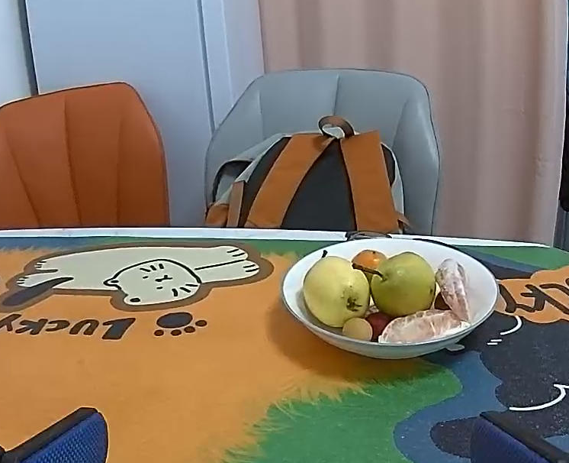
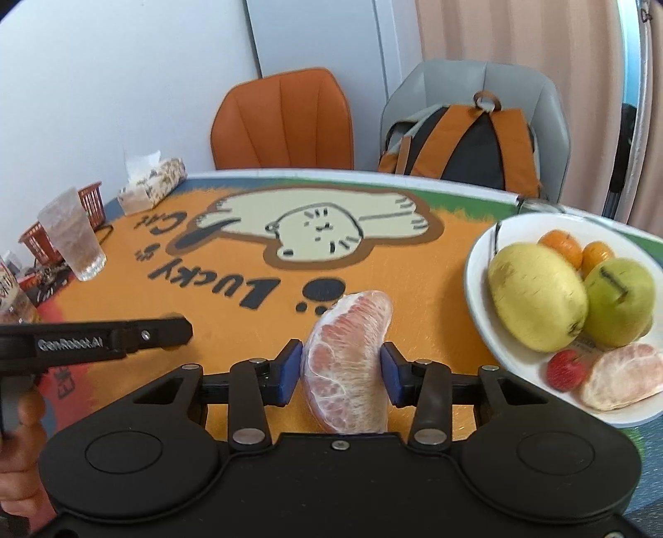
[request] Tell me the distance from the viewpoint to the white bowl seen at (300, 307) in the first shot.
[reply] 52.5 cm
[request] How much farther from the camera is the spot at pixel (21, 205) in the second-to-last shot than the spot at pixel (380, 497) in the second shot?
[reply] 121.5 cm
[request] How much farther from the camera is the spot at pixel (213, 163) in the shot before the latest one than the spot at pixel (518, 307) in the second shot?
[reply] 96.8 cm
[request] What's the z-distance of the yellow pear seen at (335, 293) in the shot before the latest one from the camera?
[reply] 49.7 cm
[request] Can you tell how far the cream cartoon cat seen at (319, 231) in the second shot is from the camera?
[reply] 33.7 cm
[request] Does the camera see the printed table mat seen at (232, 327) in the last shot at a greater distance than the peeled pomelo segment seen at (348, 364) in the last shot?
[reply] yep
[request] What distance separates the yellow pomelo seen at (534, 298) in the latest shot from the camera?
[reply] 15.3 cm
